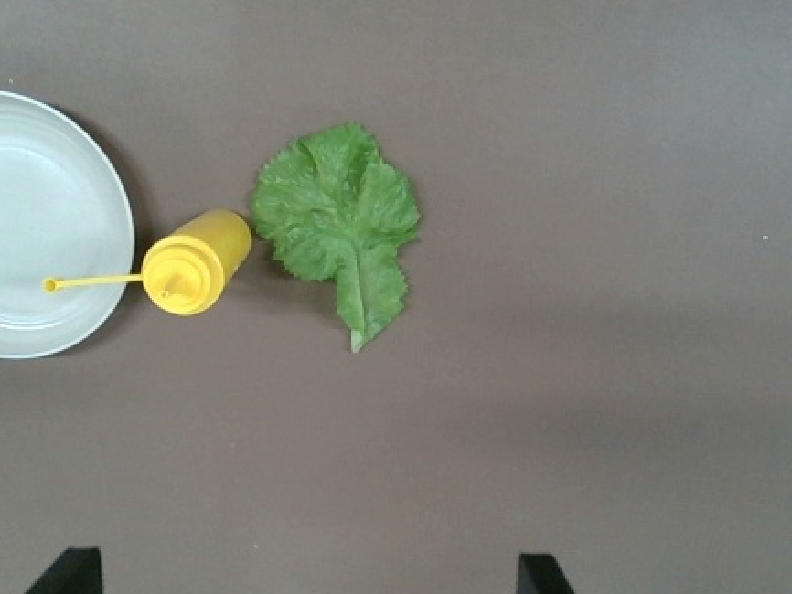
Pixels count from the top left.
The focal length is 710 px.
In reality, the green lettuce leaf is 14.3 centimetres wide.
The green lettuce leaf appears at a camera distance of 52.9 centimetres.
